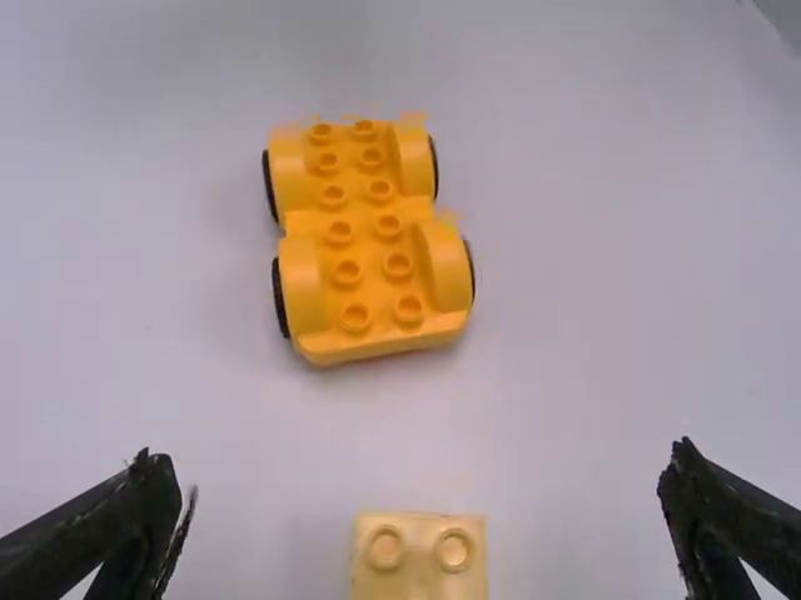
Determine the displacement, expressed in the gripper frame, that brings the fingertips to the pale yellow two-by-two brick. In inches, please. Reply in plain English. 0.0 inches to the right, 1.2 inches down and 0.2 inches forward.
